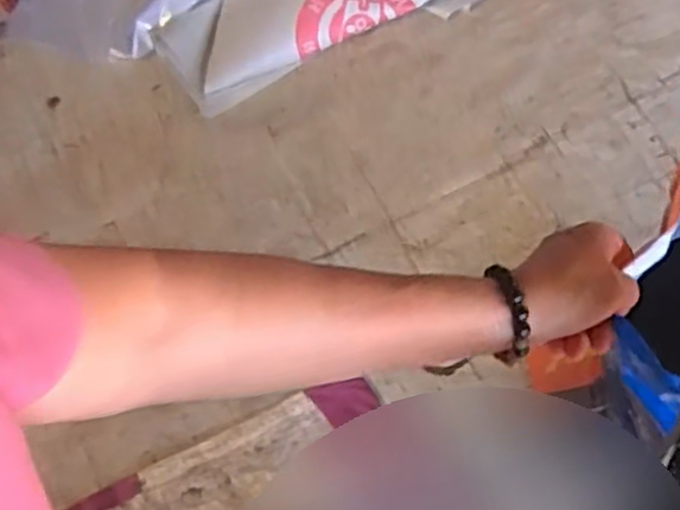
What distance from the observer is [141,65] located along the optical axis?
1.52 m

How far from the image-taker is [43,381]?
0.32 meters

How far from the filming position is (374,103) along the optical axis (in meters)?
1.52

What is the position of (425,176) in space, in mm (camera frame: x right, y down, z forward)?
(156, -144, 1388)

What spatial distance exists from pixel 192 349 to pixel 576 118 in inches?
43.97

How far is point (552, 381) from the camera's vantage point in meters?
1.15

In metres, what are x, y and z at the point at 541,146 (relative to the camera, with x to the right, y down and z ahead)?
(0.363, -0.195, 1.361)

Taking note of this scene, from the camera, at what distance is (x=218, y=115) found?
4.886ft

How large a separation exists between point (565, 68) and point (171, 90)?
753mm

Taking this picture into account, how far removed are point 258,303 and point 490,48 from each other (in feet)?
3.91

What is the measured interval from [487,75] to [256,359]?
3.854 feet

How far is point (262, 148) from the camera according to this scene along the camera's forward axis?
1.46 meters

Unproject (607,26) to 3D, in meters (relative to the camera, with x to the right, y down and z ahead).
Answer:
(0.518, -0.442, 1.438)

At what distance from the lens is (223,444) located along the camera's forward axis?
4.330ft

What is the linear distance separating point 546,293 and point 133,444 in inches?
40.34

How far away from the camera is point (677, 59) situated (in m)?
1.41

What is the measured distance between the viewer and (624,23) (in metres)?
1.43
